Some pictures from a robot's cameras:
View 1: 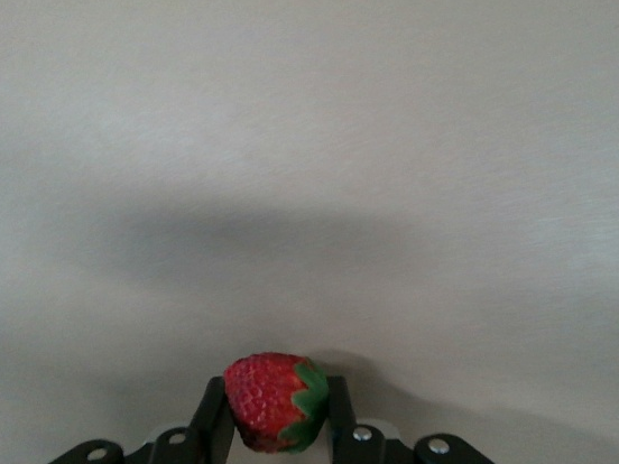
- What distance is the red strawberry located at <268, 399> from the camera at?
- 13.4 centimetres
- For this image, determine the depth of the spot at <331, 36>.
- 16.5 centimetres
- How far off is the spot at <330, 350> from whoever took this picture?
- 16.5 centimetres
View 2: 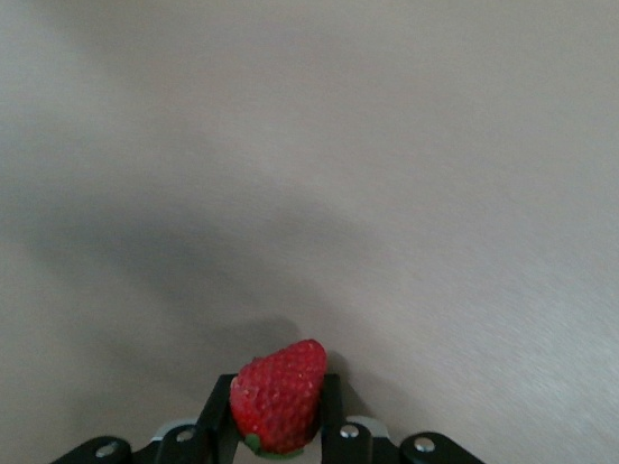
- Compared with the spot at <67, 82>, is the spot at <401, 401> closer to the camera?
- yes
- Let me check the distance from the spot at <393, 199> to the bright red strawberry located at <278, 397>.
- 7.9 centimetres
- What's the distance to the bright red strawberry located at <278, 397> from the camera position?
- 13.1 centimetres
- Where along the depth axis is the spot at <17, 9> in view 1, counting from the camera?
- 20.6 centimetres
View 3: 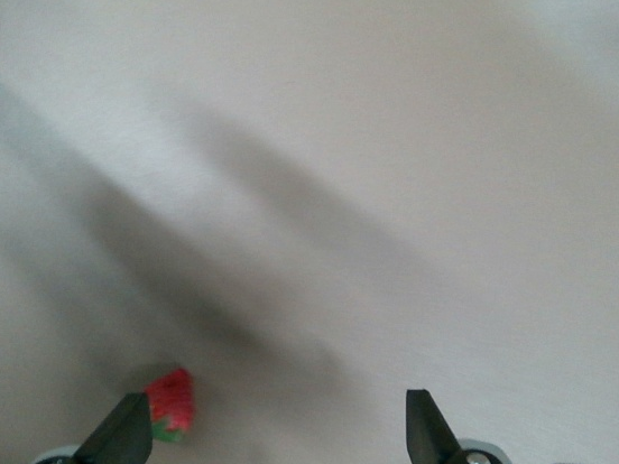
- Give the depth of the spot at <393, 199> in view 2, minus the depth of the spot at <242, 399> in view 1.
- 2.3 centimetres
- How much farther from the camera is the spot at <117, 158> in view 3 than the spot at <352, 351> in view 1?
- 11.4 centimetres
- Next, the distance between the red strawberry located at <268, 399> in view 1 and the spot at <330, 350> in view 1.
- 3.8 centimetres
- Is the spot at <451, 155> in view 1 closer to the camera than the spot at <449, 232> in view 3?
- yes
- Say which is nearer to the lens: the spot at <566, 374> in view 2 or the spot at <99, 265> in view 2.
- the spot at <566, 374> in view 2
